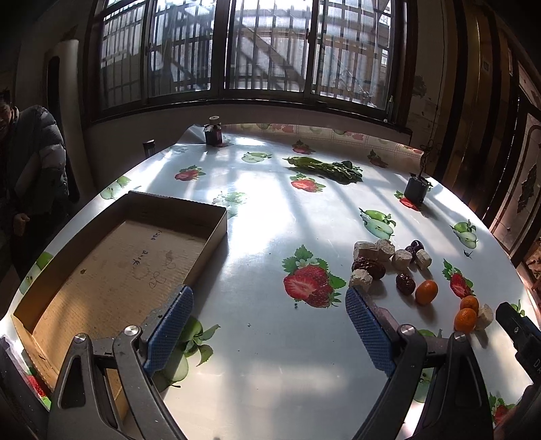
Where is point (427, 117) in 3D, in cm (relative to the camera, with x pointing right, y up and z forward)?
(112.8, 79.2, 100.2)

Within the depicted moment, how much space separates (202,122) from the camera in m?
1.207

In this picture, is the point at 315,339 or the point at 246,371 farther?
the point at 315,339

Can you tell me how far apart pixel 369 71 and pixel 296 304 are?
1530 millimetres

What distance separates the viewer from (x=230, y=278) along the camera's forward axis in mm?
230

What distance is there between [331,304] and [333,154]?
1.798 feet

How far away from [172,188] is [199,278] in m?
0.246

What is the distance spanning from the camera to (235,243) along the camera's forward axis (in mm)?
277

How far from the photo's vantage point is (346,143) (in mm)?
633

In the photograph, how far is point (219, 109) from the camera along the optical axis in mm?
1155

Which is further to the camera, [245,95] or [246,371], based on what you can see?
[245,95]

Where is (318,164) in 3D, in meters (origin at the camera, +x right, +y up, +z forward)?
(0.118, 0.155, 0.482)

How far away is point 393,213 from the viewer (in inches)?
14.68

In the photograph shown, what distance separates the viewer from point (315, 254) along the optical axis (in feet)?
0.881

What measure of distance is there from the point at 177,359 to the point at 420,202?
1.836 feet

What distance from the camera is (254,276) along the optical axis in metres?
0.234

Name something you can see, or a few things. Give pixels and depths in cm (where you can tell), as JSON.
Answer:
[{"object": "small bottle", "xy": [213, 134], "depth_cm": 61.3}, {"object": "window", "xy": [263, 50]}, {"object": "cardboard box", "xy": [206, 210], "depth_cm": 27.9}]

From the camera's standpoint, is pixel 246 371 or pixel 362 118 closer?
pixel 246 371
